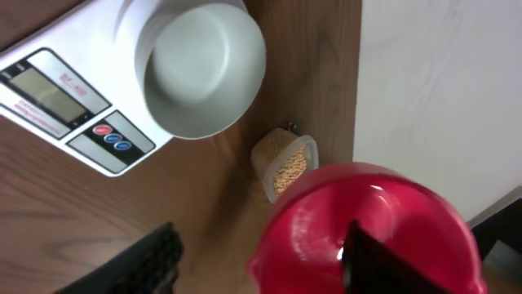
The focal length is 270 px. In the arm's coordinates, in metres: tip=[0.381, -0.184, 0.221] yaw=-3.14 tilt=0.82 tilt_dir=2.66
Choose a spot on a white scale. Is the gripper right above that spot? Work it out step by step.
White scale: at (71, 95)
Going straight down, the gripper lands at: (76, 47)
Gap right in the picture ≈ -0.020 m
Gap up in the picture ≈ -0.036 m
Picture right, in the arm's axes = (cos(yaw), sin(yaw)) = (cos(-3.14), sin(-3.14)) = (-1.000, -0.002)
Picture up, in the arm's axes = (-sin(yaw), cos(yaw)) = (0.002, -1.000)
Move = gap right × picture right + gap up × picture up = -0.020 × (-1.000, -0.002) + (-0.036) × (0.002, -1.000) = (0.020, 0.036) m
Target = tip + move = (0.381, -0.184) + (0.020, 0.036) = (0.401, -0.148) m
Length of the move = √(0.020² + 0.036²) = 0.041 m
Lined up (within 0.02 m)? 0.041 ≥ 0.02, so no
